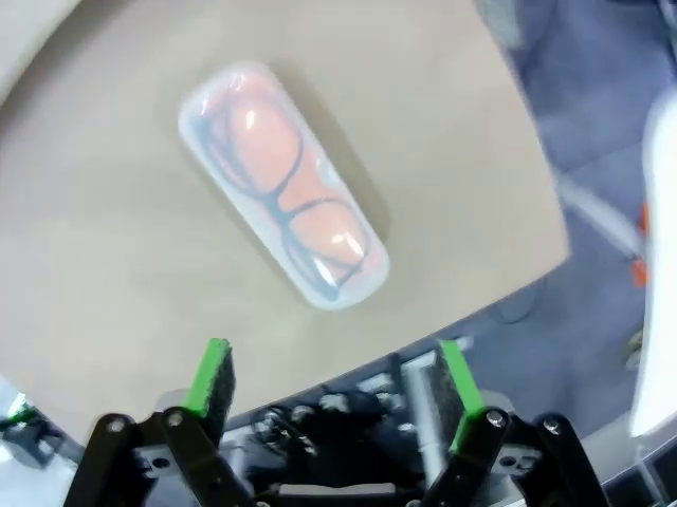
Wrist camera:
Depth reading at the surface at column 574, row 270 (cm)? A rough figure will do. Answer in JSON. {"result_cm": 103}
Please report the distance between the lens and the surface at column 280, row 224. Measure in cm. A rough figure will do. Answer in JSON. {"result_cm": 25}
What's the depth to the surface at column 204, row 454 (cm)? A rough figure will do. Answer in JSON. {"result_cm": 8}
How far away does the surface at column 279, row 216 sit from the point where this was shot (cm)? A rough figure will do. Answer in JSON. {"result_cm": 25}
